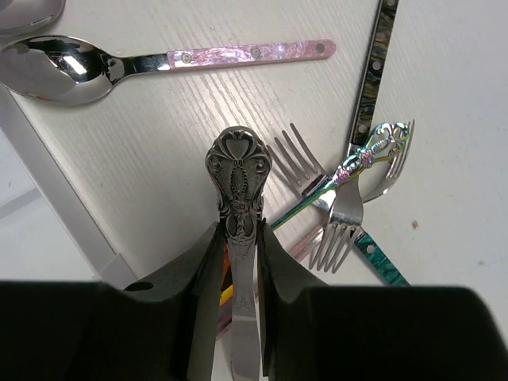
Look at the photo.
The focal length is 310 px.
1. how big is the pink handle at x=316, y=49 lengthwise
~11 cm.
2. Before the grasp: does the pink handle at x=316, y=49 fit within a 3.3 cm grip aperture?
Yep.
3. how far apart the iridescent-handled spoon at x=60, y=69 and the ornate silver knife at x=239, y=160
~13 cm.
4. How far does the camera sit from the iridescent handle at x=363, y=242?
~23 cm.
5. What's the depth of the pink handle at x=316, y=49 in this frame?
~21 cm.
